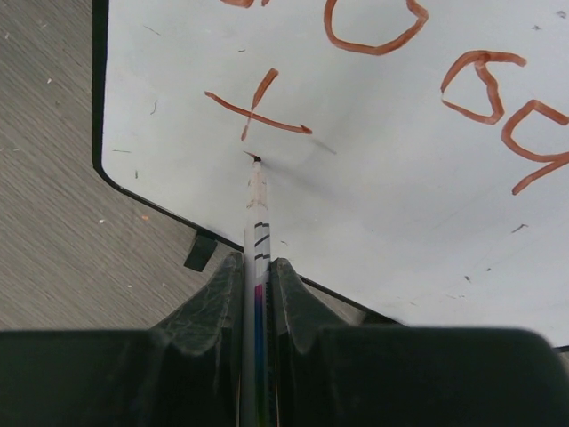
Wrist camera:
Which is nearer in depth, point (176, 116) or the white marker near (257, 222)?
white marker near (257, 222)
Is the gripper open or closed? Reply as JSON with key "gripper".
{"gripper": "closed"}
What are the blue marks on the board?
The marks are reddish-brown, not blue.
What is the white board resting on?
The white board is on a greyish-brown, wood-look surface.
